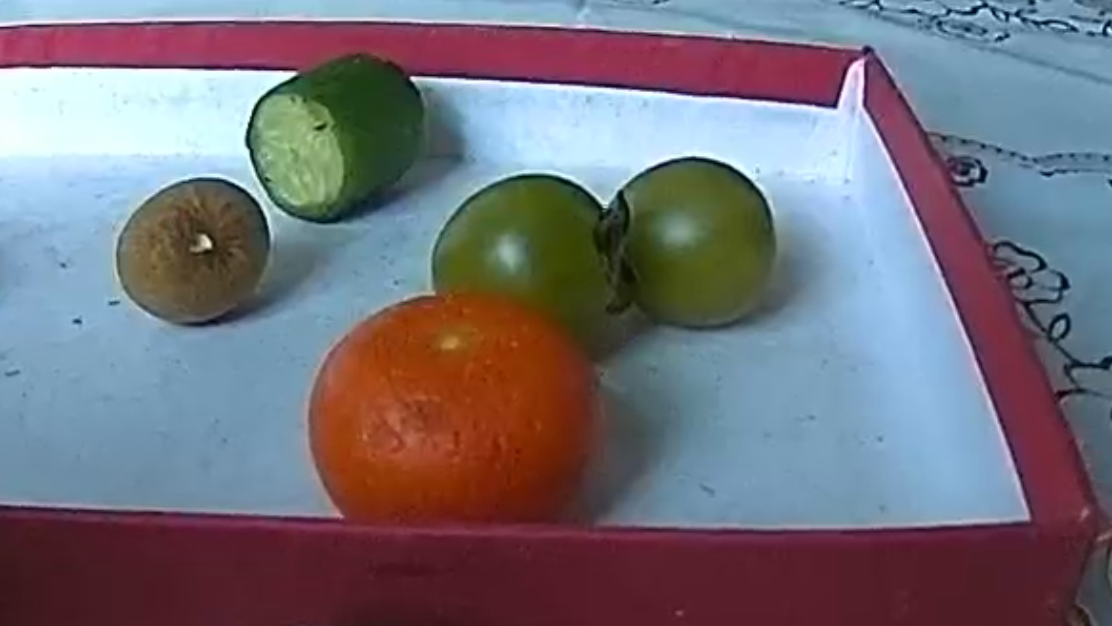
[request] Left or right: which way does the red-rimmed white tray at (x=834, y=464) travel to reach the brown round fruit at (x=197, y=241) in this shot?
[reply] left
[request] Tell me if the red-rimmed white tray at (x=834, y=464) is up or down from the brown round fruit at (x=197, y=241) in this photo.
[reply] down
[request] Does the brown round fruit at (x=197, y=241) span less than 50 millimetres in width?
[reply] yes
